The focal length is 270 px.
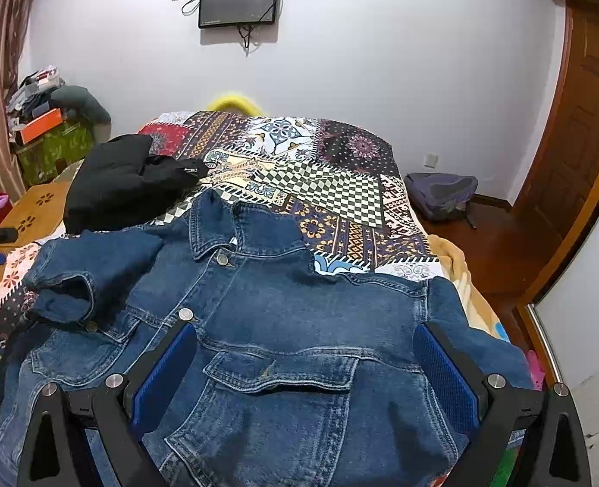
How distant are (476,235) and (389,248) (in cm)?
131.6

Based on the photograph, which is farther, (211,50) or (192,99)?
(192,99)

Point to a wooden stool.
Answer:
(26, 216)

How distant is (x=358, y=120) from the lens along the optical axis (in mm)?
1374

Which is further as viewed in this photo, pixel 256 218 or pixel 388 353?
pixel 256 218

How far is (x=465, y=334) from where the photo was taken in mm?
212

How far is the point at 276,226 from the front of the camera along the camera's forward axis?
0.372 meters

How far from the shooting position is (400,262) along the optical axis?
13.84 inches

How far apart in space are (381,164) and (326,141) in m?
0.163

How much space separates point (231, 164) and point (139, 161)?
0.220 meters

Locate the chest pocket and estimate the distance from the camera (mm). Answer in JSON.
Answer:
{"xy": [268, 419], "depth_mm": 164}

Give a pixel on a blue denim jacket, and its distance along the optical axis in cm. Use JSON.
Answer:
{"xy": [294, 311], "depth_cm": 28.9}

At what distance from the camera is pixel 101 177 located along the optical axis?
0.364 meters

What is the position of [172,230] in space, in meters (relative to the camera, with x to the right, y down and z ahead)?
(-0.186, -0.020, 0.358)

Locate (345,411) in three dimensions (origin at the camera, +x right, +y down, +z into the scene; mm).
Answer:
(32, 118, 158)

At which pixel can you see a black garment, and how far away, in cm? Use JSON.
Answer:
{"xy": [126, 182], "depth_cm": 35.3}

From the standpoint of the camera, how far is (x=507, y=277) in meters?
1.129

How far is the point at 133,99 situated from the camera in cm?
120.1

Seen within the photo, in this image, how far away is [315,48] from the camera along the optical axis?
1.097 m

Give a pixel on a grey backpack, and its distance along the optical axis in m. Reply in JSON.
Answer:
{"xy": [440, 195], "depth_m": 1.316}

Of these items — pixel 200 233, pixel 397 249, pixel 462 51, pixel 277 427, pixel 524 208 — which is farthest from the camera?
pixel 524 208

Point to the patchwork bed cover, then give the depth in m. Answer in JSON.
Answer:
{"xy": [337, 190], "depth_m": 0.574}

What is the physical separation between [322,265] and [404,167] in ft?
4.705
